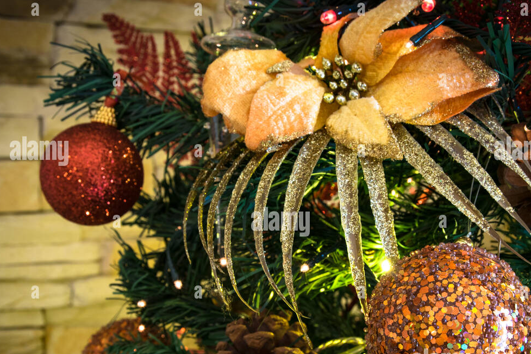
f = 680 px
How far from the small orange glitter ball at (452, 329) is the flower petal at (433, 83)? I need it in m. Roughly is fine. 0.11 m.
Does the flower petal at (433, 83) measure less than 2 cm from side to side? No.
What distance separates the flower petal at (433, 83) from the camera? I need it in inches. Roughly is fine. 12 in.
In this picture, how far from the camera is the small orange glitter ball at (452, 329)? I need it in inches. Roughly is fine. 11 in.
